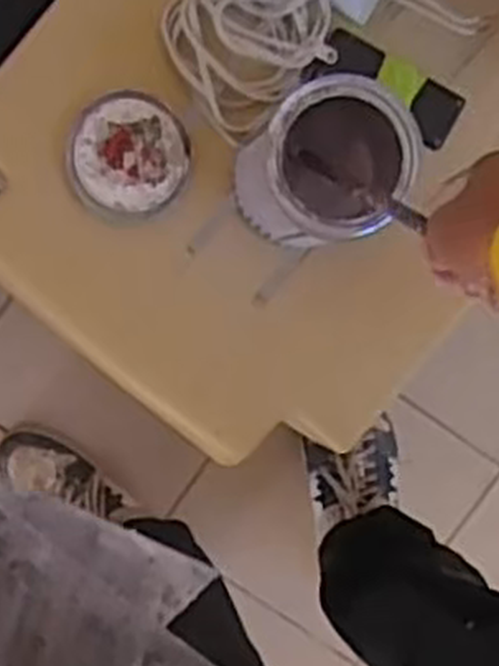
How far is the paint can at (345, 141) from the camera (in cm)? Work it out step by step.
Opposite edges: (234, 162), (420, 162)
Actual size ≈ 13.3 cm
Size in the image = 420 − 234 = 186 px
Focal length ≈ 1040 px
Depth = focal length × actual size ÷ size in the image = 1040 × 13.3 ÷ 186 = 74.4 cm
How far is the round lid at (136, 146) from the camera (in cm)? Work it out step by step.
Opposite edges: (128, 90), (128, 216)
Actual size ≈ 9.6 cm
Size in the image = 216 − 90 = 126 px
Depth = focal length × actual size ÷ size in the image = 1040 × 9.6 ÷ 126 = 79.2 cm
